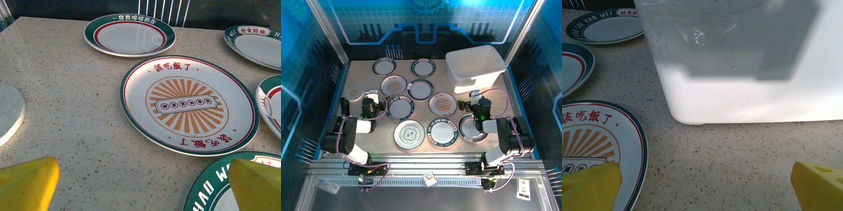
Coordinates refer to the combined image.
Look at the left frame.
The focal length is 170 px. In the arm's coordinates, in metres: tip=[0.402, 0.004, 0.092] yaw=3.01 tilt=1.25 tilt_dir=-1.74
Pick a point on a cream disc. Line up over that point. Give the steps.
Cream disc: at (9, 110)
Going straight down, the gripper lands at: (135, 206)
Gap right in the picture ≈ -0.155 m
Gap up in the picture ≈ 0.095 m
Picture right, in the arm's axes = (cos(yaw), sin(yaw)) = (cos(3.01), sin(3.01)) = (-0.991, 0.131)
Picture up, in the arm's axes = (-sin(yaw), cos(yaw)) = (-0.131, -0.991)
Move = gap right × picture right + gap up × picture up = -0.155 × (-0.991, 0.131) + 0.095 × (-0.131, -0.991) = (0.141, -0.114) m
Goal = tip + move = (0.402, 0.004) + (0.141, -0.114) = (0.543, -0.110) m
Length of the move = √(0.141² + (-0.114)²) = 0.181 m
Already lined up (within 0.02 m)? 0.181 ≥ 0.02, so no
